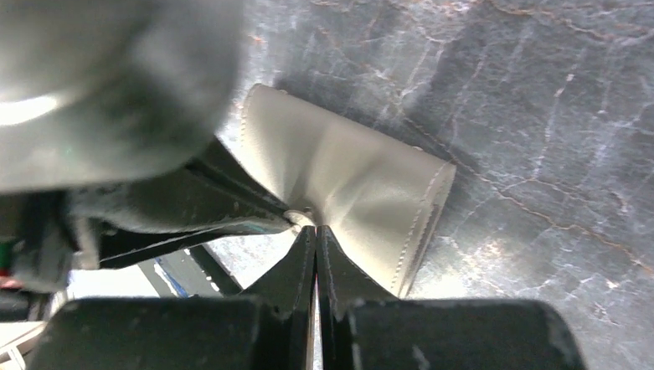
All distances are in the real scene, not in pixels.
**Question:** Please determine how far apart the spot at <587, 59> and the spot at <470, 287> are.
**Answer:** 95 millimeters

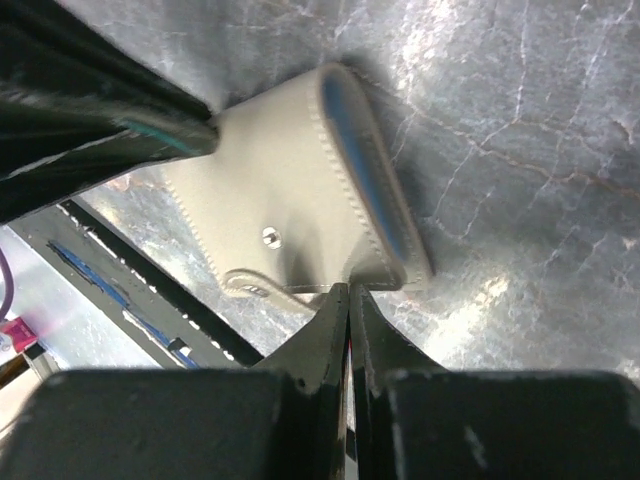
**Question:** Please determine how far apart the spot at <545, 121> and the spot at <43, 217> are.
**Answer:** 397 millimeters

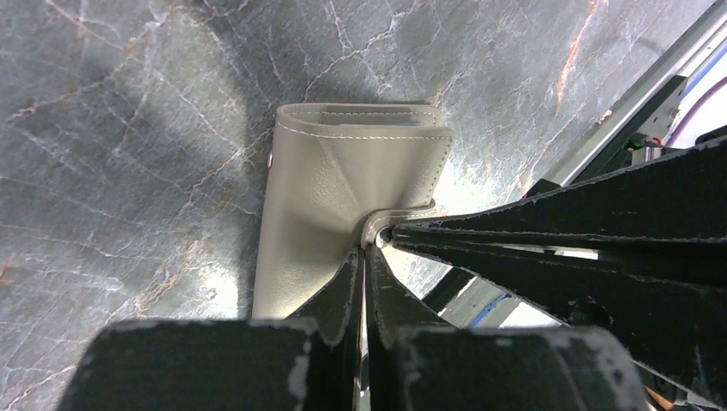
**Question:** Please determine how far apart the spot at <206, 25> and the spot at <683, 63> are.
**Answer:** 415 millimeters

